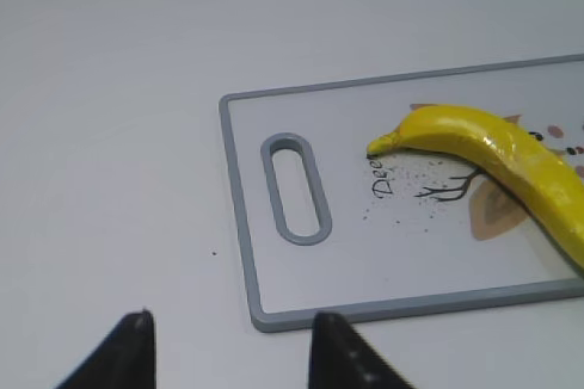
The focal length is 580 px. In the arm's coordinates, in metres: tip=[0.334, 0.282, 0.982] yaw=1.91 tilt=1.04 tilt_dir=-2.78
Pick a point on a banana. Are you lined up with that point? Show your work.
Banana: pixel (548, 187)
Going straight down, the gripper lands: below the picture
Offset right in the picture ≈ 0.205 m
Offset up in the picture ≈ 0.203 m
Picture right, in the arm's axes = (cos(yaw), sin(yaw)) = (cos(1.91), sin(1.91)) = (-0.333, 0.943)
Picture up, in the arm's axes = (-sin(yaw), cos(yaw)) = (-0.943, -0.333)
Move = offset right · picture right + offset up · picture up = 0.205 · (-0.333, 0.943) + 0.203 · (-0.943, -0.333) = (-0.260, 0.126) m
New position = tip + move = (0.334, 0.282) + (-0.260, 0.126) = (0.074, 0.408) m
Length of the move = √((-0.260)² + 0.126²) = 0.289 m
Lined up (within 0.02 m)? 0.289 ≥ 0.02, so no
